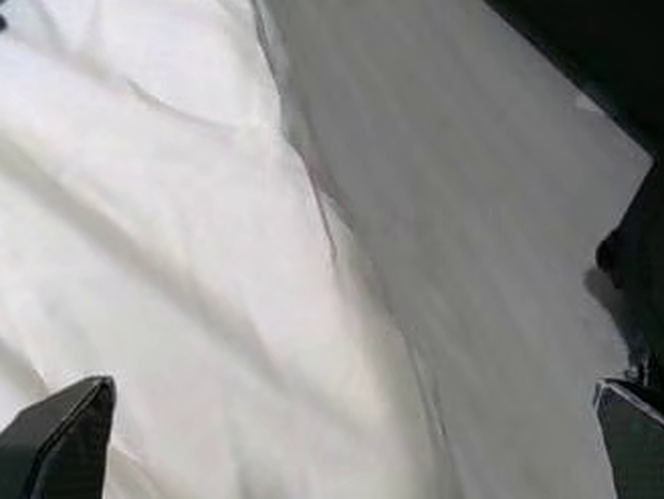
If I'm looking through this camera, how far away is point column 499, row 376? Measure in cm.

roughly 77.2 cm

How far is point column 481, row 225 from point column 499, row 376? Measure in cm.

roughly 17.8 cm

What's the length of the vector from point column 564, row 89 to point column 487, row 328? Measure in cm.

roughly 35.2 cm

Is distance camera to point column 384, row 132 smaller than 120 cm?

yep

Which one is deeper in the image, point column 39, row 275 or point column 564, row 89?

point column 564, row 89

